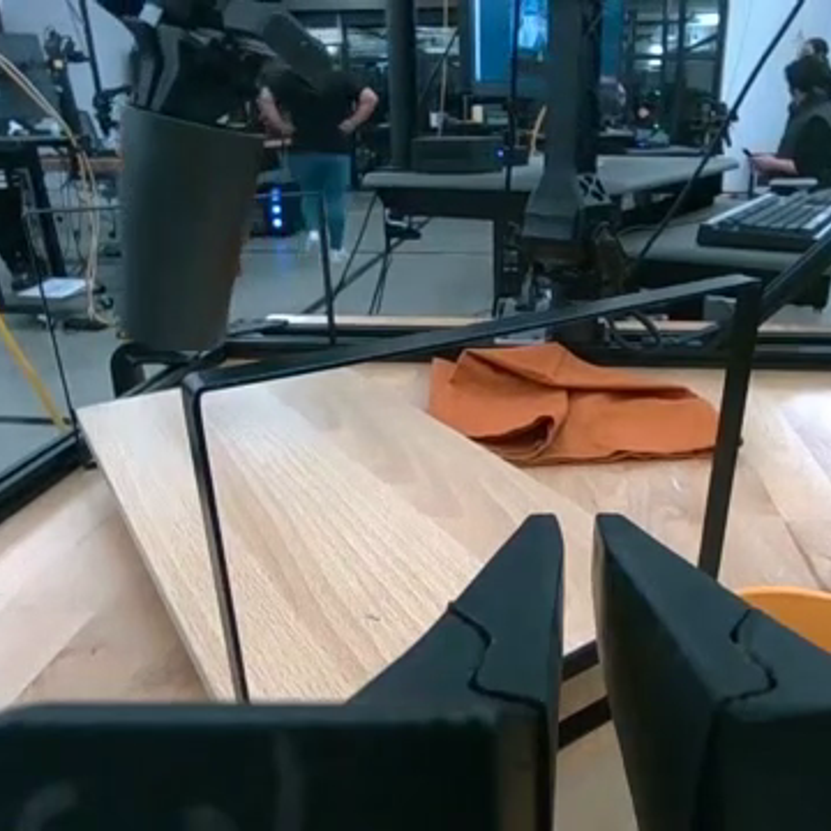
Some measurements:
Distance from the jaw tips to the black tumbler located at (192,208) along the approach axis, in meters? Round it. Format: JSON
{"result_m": 0.34}

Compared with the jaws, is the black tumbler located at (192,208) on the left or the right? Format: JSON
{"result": "left"}

